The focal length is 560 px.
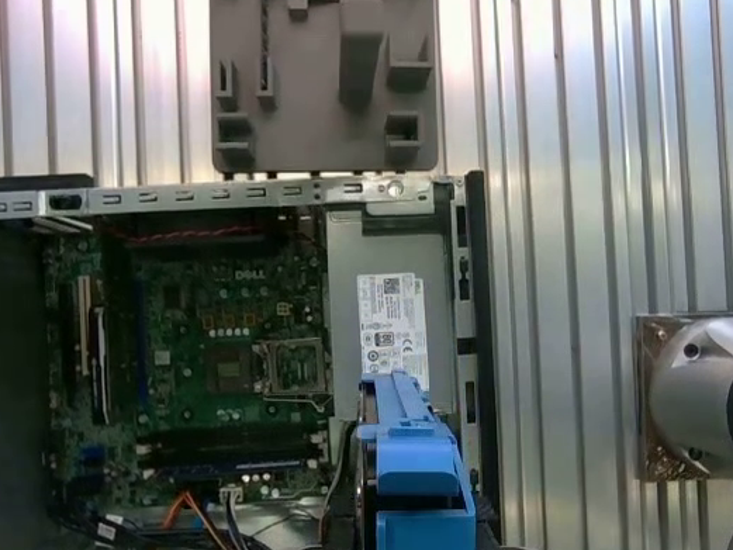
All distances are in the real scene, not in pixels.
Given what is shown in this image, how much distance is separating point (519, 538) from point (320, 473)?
0.202 metres

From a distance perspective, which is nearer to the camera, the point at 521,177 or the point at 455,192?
the point at 455,192

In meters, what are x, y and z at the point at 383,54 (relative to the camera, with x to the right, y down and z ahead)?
(0.016, -0.205, 0.530)

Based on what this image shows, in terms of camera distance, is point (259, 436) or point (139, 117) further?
point (139, 117)

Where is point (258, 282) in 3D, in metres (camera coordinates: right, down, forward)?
(-0.096, 0.007, 0.500)

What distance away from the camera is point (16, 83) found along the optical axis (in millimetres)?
522

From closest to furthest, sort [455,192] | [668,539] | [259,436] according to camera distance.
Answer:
1. [455,192]
2. [259,436]
3. [668,539]

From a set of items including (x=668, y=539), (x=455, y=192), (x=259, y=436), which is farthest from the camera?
(x=668, y=539)

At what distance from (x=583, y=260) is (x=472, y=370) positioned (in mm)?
241

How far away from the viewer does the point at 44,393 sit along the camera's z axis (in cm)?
47.2

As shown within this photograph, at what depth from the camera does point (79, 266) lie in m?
0.494

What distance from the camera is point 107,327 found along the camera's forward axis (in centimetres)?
42.5

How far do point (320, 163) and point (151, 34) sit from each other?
19.9cm

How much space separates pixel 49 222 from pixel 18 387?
5.15 inches

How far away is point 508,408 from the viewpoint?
52.1 cm

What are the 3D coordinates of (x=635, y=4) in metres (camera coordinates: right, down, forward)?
(0.263, -0.264, 0.554)

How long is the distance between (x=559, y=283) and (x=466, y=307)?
214 millimetres

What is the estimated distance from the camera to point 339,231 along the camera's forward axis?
365 mm

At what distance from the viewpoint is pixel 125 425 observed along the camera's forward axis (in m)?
0.485

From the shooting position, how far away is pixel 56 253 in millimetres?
492

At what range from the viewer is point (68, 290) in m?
0.487

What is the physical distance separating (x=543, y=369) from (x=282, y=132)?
330mm

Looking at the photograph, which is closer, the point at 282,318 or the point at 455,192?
the point at 455,192
